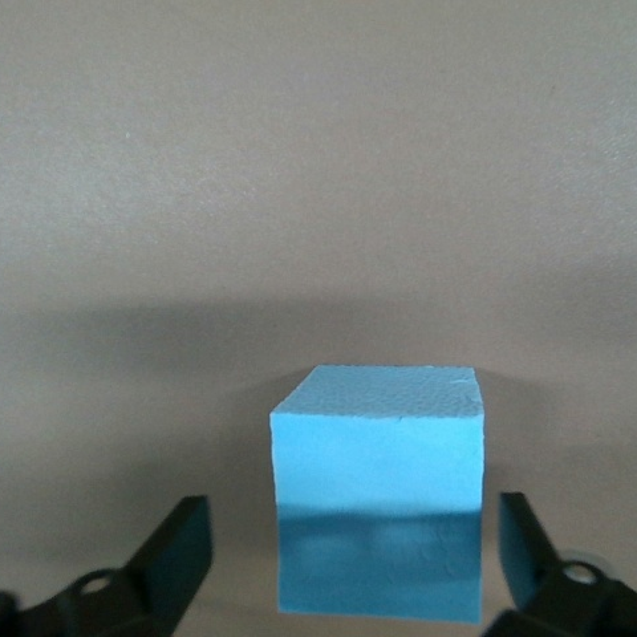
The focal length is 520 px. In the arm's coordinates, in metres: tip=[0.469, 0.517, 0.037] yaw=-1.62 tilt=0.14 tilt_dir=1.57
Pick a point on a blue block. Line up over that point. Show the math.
Blue block: pixel (377, 511)
Where the gripper would land: (355, 507)
Error right in the image ≈ 0.012 m
Error up in the image ≈ 0.015 m
Image right, in the arm's axes = (cos(yaw), sin(yaw)) = (cos(-1.62), sin(-1.62)) = (-0.049, -0.999)
Image up, in the arm's axes = (-sin(yaw), cos(yaw)) = (0.999, -0.049)
Move = error right × image right + error up × image up = 0.012 × (-0.049, -0.999) + 0.015 × (0.999, -0.049) = (0.014, -0.013) m
Target = tip + move = (0.469, 0.517) + (0.014, -0.013) = (0.483, 0.504) m
Distance to move = √(0.014² + (-0.013)²) = 0.019 m
Lined up already (within 0.02 m)? 0.019 < 0.02, so yes
